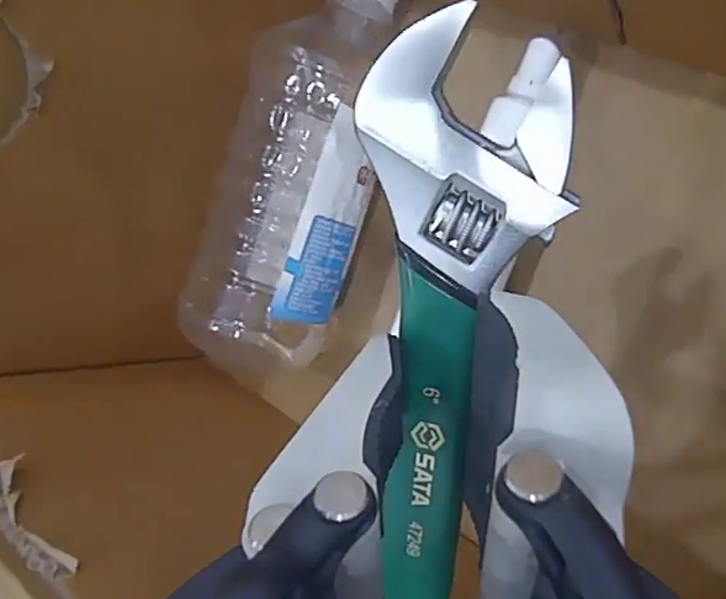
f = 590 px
| the green-handled adjustable wrench near (438, 312) distance to camera | 5 inches. |
| the spot at pixel (307, 403) distance to camera | 12 inches. |
| the spot at pixel (93, 3) distance to camera | 8 inches. |
